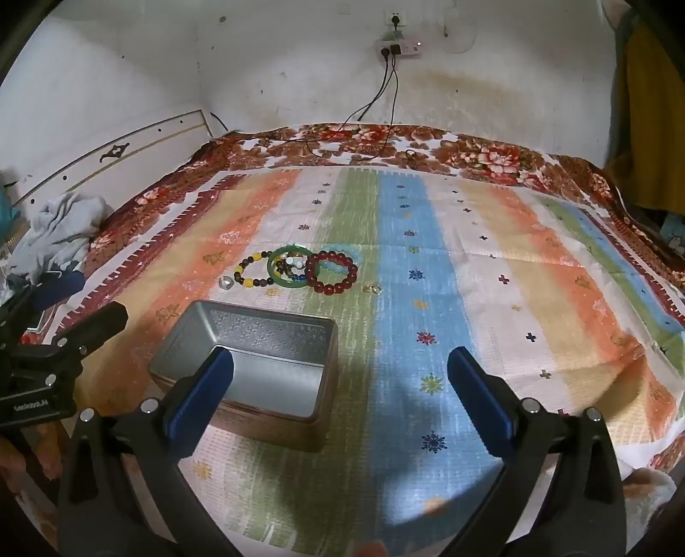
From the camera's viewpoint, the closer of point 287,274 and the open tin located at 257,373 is the open tin located at 257,373.
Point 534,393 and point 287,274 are 34.7 cm apart.
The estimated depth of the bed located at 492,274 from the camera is 36.1 cm.
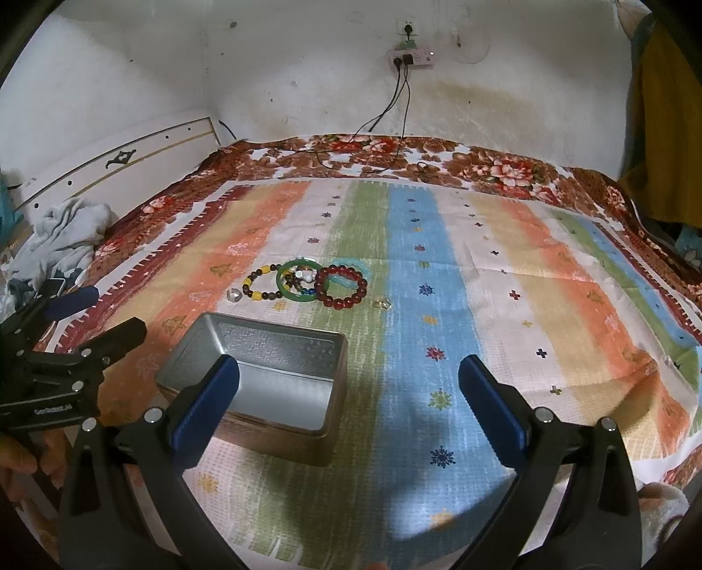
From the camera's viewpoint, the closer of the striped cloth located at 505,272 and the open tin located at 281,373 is the open tin.
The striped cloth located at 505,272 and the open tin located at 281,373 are 37.7 cm apart.
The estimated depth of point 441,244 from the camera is 47.1 cm.
